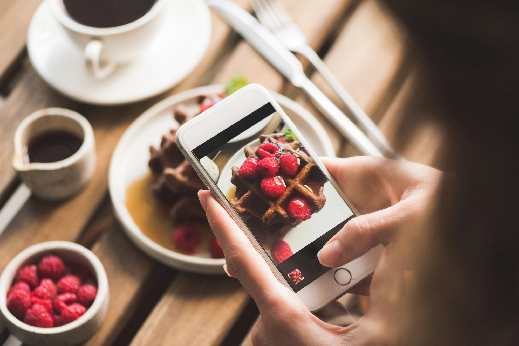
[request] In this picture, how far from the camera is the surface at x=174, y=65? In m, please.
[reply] 0.473m
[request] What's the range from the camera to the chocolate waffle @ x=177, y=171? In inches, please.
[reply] 15.8in
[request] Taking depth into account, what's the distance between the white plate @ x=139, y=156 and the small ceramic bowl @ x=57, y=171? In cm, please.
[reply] 7.2cm
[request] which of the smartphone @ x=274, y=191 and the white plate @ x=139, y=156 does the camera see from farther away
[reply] The white plate
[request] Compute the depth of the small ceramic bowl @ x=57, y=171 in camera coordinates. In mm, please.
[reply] 395mm
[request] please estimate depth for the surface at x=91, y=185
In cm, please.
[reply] 43.6cm
